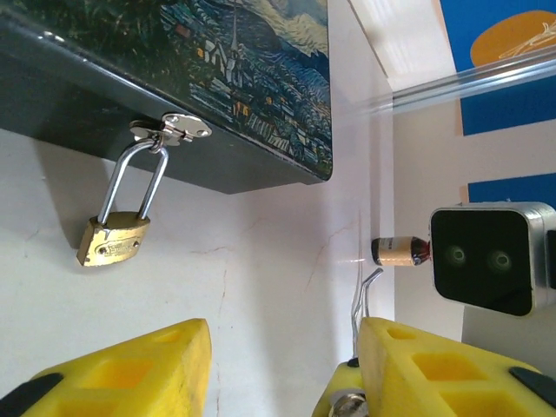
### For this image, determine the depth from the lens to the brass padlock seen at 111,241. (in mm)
Roughly 165 mm

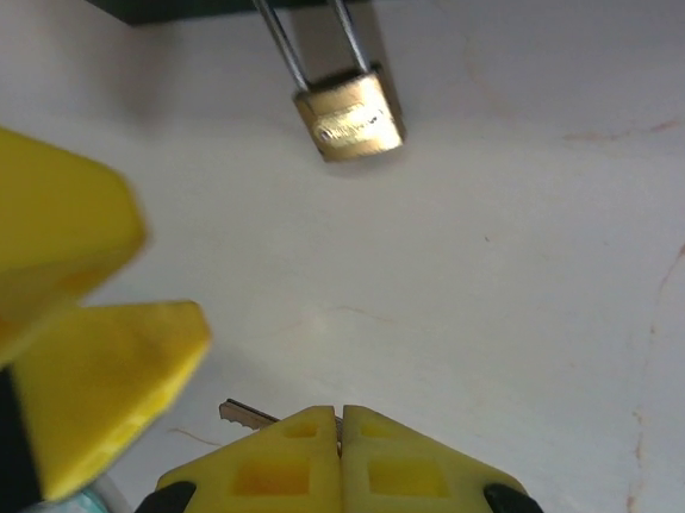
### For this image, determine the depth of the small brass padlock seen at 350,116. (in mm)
Roughly 147 mm

